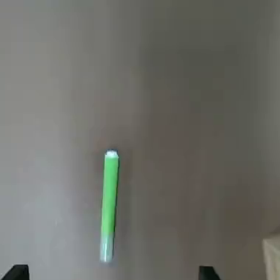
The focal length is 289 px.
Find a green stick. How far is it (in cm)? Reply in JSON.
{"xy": [109, 205], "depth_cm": 33.9}
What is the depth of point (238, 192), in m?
0.347
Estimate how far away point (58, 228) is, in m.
0.342
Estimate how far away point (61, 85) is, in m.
0.316
